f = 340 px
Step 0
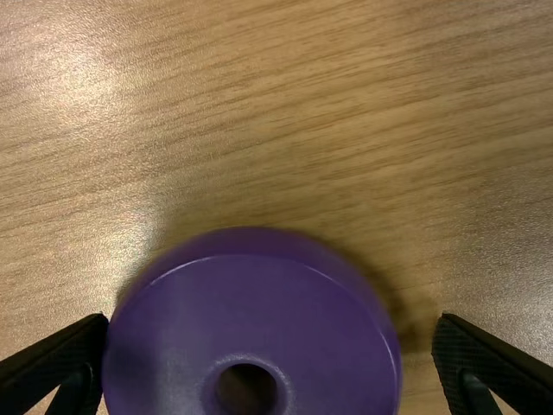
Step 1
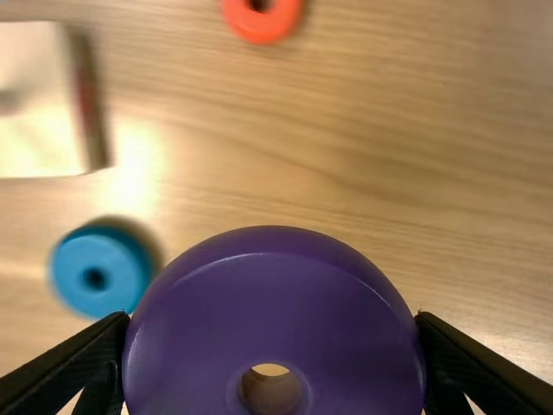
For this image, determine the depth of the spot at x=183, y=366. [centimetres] It's roughly 7.7 cm from the lens.
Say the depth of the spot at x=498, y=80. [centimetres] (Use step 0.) I'd say 8.3 cm.
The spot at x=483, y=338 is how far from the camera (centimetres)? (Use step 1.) Maybe 24.8 cm.
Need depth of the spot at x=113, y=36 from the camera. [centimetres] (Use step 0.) It's about 8.6 cm away.
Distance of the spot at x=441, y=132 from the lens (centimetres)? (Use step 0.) 8.6 cm from the camera.
